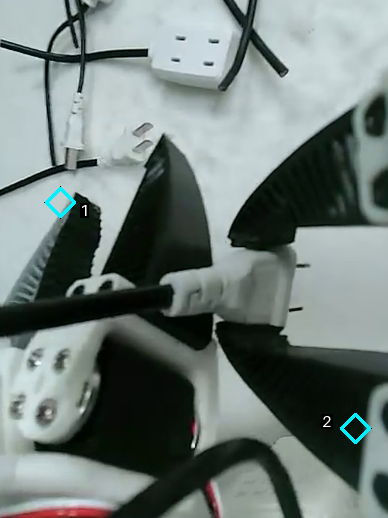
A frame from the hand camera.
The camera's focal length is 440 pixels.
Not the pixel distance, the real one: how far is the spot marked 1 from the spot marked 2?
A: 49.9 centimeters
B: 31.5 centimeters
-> B: 31.5 centimeters
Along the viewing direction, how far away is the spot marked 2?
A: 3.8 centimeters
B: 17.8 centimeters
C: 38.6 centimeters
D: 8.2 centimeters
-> D: 8.2 centimeters
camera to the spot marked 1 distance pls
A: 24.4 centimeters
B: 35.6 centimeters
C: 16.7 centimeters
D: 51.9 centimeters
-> B: 35.6 centimeters
